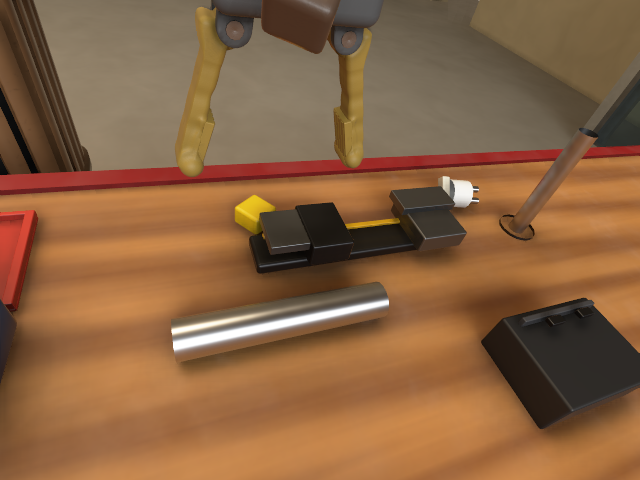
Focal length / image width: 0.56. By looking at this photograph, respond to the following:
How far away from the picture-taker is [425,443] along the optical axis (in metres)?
0.215

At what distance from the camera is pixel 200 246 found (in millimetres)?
290

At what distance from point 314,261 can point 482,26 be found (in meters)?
5.280

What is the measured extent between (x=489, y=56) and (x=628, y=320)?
428.2 cm

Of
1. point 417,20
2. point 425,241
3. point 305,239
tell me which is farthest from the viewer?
point 417,20

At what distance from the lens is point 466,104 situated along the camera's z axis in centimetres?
278.3

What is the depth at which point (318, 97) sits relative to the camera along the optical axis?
95.22 inches

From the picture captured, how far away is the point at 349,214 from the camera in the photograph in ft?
1.146

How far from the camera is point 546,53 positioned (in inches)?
147.53

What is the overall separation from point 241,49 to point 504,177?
110.43 inches

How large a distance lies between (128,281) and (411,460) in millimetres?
214

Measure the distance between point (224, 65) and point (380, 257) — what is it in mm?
2602

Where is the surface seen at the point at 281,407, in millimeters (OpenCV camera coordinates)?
(-23, 98, 215)

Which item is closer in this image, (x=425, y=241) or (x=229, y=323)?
(x=229, y=323)

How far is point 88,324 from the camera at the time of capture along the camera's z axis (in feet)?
0.755

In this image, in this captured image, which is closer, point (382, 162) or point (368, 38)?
point (368, 38)

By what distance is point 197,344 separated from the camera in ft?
0.694

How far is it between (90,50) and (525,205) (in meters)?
2.809

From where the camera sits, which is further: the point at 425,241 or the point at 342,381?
the point at 425,241

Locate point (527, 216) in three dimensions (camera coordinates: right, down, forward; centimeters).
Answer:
(20.3, -2.3, 36.0)

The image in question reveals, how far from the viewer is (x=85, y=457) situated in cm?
18.3

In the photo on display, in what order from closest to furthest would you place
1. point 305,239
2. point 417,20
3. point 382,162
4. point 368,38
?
point 368,38 → point 305,239 → point 382,162 → point 417,20

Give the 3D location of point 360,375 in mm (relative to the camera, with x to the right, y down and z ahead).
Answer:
(26, 88, 238)
